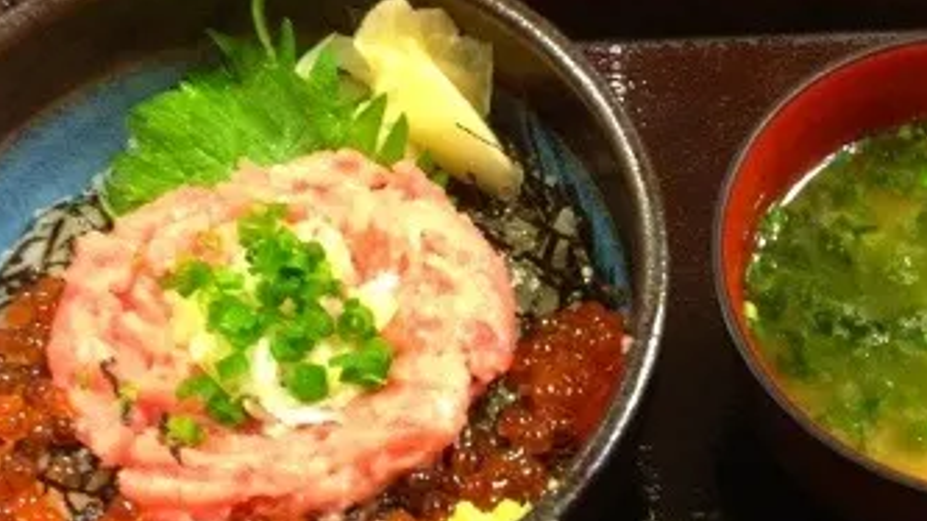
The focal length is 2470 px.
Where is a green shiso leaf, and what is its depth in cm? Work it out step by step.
Position in the image: (246, 115)
Opposite edges: (101, 182), (382, 98)
Apparent size = √((382 - 101)² + (182 - 98)²) = 293 px
Real size ≈ 6.5 cm
Depth = focal length × real size / apparent size = 2470 × 6.5 / 293 = 54.8 cm
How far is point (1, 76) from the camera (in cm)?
52.9
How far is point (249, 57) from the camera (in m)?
0.552
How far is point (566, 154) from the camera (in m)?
0.539
